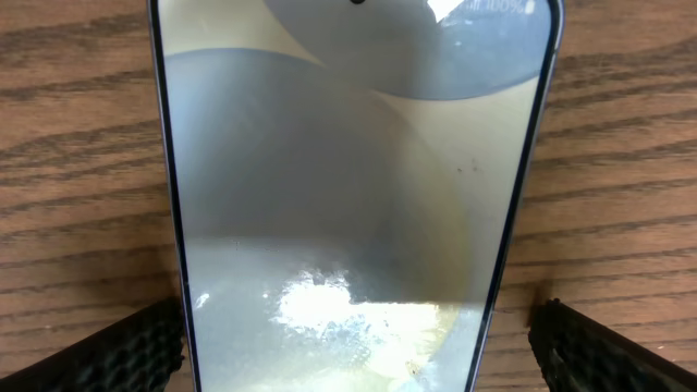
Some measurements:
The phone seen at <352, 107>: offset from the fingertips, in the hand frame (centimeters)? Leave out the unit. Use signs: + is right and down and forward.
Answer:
(0.2, -5.7, 0.1)
